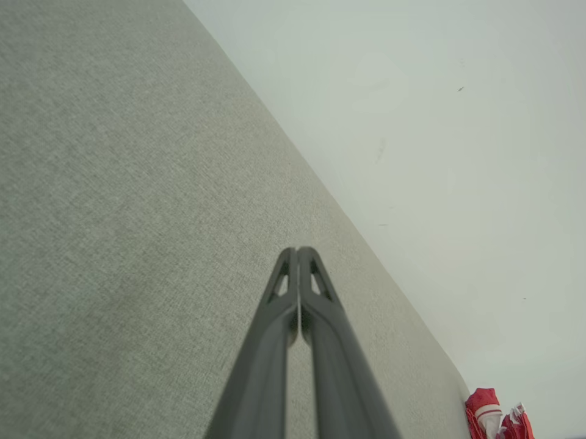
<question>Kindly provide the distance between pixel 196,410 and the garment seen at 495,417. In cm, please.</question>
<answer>Estimated: 57.4 cm.</answer>
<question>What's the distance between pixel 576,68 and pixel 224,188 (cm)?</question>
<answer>Somewhere around 63.4 cm.</answer>
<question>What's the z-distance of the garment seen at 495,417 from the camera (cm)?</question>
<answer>48.3 cm from the camera.</answer>
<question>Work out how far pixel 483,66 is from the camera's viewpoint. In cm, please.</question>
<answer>It's 51.9 cm away.</answer>
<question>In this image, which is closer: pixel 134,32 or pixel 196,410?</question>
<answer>Looks like pixel 196,410.</answer>
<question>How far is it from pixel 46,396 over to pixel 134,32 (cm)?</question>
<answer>Around 26.3 cm.</answer>
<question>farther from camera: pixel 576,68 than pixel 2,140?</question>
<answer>Yes.</answer>
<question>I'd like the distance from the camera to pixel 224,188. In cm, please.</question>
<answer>Pixel 224,188 sits about 23.5 cm away.</answer>
